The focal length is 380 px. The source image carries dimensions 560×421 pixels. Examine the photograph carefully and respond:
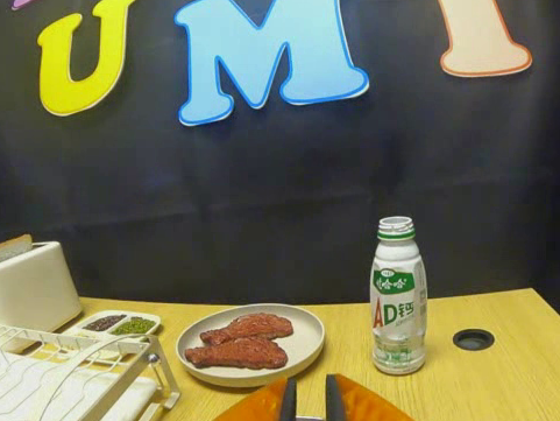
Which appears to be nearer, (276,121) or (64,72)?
(276,121)

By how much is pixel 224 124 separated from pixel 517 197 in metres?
0.528

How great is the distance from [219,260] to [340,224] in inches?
9.34

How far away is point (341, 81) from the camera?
0.594m

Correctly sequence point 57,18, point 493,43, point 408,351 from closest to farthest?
1. point 408,351
2. point 493,43
3. point 57,18

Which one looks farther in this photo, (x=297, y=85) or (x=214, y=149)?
(x=214, y=149)

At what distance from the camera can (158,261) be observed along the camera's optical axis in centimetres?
72.6

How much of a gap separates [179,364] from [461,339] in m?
0.384

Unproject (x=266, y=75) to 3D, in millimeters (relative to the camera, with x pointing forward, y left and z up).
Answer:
(626, 28, 269)

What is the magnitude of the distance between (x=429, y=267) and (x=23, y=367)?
26.47 inches

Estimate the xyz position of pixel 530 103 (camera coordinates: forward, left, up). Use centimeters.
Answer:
(51.9, -41.4, 21.5)

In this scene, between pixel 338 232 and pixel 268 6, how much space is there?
19.27 inches

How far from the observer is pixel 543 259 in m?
0.551

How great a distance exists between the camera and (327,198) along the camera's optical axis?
0.632 m

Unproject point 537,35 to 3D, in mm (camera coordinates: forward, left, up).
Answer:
(491, -441, 366)

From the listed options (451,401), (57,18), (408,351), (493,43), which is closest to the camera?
(451,401)

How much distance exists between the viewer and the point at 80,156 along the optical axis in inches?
28.99

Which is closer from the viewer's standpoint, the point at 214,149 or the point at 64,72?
the point at 214,149

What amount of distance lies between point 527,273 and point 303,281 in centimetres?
40.8

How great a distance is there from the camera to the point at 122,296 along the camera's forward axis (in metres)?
0.760

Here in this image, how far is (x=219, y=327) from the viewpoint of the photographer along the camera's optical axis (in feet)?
1.792

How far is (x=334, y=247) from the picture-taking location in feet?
2.101

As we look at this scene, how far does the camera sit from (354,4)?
56.8 cm
